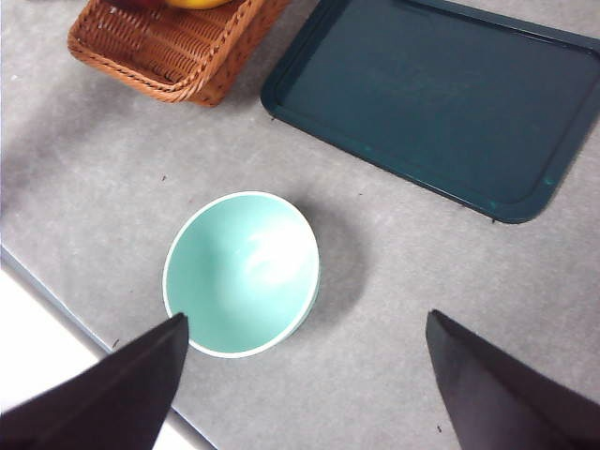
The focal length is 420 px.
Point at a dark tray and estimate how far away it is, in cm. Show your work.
Position in the image: (436, 104)
Opposite edges: (306, 20), (582, 146)
Apparent size = sqrt((582 - 306)**2 + (146 - 20)**2) = 303 px
Actual size ~ 27.4 cm
Depth = focal length * actual size / apparent size = 420 * 27.4 / 303 = 38.0 cm
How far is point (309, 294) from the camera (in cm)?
30.2
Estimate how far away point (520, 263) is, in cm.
29.9
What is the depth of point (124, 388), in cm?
8.7
